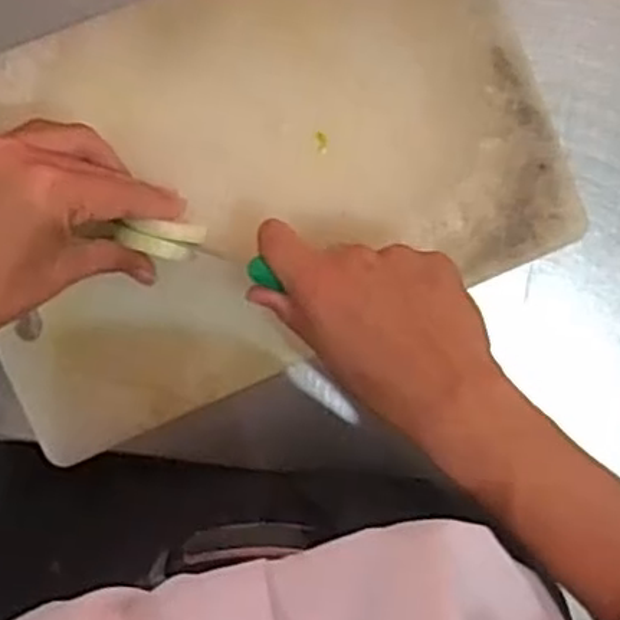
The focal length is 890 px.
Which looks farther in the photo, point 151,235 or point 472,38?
point 472,38

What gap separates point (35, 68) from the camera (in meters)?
0.510

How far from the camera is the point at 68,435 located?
525 millimetres

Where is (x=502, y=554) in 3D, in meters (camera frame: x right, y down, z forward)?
(0.079, 0.100, 0.367)

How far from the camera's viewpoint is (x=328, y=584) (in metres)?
0.322

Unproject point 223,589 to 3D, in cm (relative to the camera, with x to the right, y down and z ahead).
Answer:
(-3.1, 10.3, 33.6)

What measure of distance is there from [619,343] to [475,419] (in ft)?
0.664

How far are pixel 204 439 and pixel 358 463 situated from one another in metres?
0.093

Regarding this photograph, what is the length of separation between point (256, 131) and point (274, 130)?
10mm

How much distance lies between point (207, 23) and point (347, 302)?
185 millimetres

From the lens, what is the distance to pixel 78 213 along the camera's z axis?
1.400 ft

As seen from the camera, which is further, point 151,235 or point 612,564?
point 151,235

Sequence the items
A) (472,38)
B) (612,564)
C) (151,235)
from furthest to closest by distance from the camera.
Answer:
(472,38), (151,235), (612,564)

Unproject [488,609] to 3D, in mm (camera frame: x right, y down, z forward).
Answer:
(70, 116, 349)

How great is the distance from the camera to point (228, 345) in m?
0.534

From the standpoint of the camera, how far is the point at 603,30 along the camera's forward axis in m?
0.544

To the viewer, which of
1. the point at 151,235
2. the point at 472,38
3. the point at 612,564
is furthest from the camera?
the point at 472,38

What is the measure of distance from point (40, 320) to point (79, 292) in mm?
27

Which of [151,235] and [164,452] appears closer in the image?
[151,235]

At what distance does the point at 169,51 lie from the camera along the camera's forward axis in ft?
1.659

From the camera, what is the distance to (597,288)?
572mm

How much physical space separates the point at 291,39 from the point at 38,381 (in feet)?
0.805

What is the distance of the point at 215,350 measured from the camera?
533 mm
